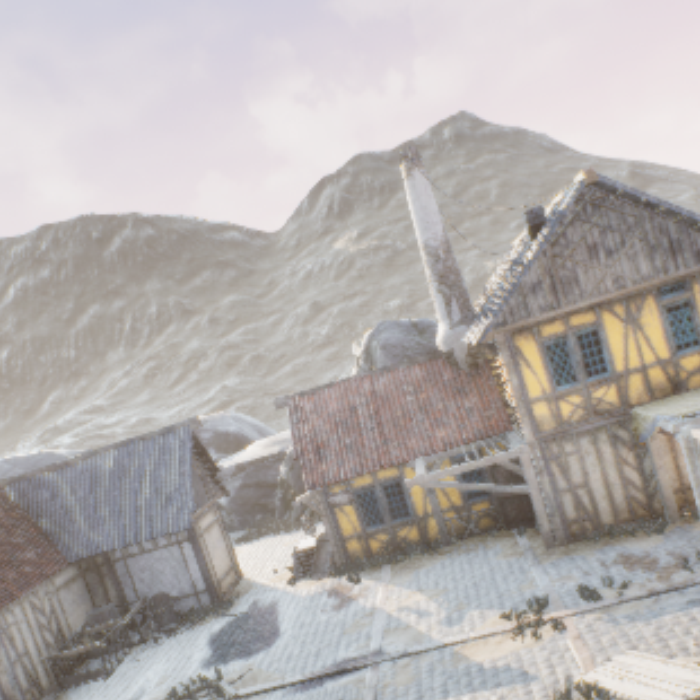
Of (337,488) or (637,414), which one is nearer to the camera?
(637,414)

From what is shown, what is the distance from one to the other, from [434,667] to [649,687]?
4473 mm

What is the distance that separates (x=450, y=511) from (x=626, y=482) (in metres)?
5.57

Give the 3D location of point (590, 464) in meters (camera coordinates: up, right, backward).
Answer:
(-3.09, 6.27, -18.85)

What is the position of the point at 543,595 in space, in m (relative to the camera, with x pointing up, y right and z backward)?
(-5.48, 4.27, -15.54)

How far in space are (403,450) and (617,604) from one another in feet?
29.2

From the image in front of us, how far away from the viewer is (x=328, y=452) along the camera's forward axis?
22.9 m

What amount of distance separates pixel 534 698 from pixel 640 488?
28.0 feet

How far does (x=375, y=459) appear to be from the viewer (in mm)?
22131

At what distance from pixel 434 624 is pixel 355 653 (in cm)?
196

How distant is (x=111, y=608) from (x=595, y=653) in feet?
50.5

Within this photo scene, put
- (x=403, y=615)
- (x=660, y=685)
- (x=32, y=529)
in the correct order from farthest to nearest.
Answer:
(x=32, y=529)
(x=403, y=615)
(x=660, y=685)

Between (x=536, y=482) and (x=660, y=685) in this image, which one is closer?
(x=660, y=685)

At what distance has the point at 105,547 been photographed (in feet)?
72.5

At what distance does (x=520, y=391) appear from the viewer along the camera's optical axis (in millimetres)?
18970

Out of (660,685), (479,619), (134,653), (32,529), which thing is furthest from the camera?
(32,529)

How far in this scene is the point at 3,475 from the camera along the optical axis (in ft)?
127

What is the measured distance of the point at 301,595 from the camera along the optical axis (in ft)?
70.2

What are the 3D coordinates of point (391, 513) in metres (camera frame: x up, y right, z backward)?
(-5.28, 1.31, -22.38)

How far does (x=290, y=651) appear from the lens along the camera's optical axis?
17090mm

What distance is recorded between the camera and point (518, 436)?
20.3m

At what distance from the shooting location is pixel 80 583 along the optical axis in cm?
2254

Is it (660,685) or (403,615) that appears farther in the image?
(403,615)
